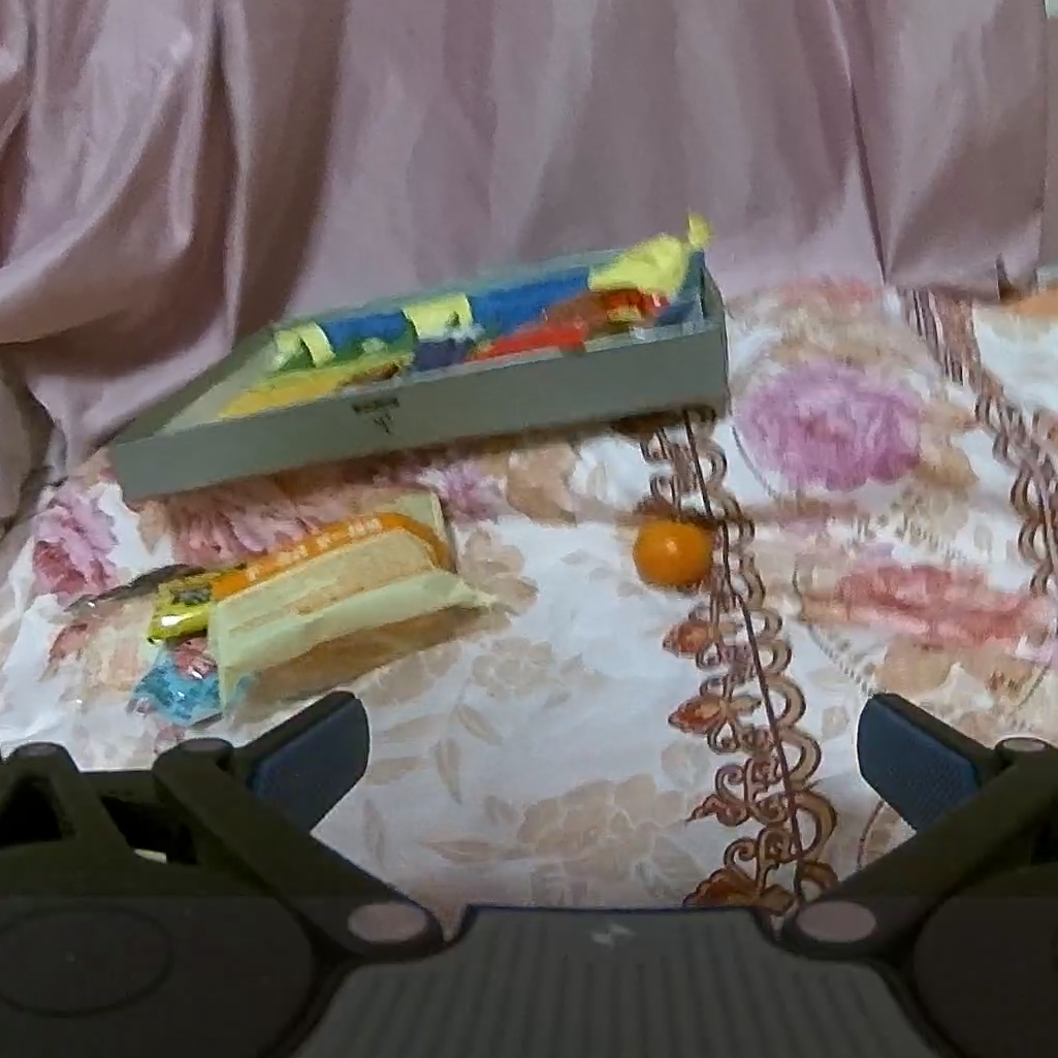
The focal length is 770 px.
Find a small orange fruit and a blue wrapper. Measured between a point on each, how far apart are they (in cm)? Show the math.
Small orange fruit: pixel (672, 553), depth ≈ 34.8 cm
Blue wrapper: pixel (177, 687), depth ≈ 32.4 cm
Difference across the image ≈ 24.9 cm
Depth difference = 34.8 - 32.4 = 2.4 cm
Straight-line distance = sqrt(difference across the image^2 + depth difference^2) = sqrt(24.9^2 + 2.4^2) = 25.0 cm
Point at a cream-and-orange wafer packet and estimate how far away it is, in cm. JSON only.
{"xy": [347, 595], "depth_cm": 31.5}
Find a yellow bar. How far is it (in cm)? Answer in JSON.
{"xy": [187, 600], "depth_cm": 34.9}
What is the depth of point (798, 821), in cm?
23.2
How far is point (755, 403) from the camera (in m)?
0.376
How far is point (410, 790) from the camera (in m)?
0.279
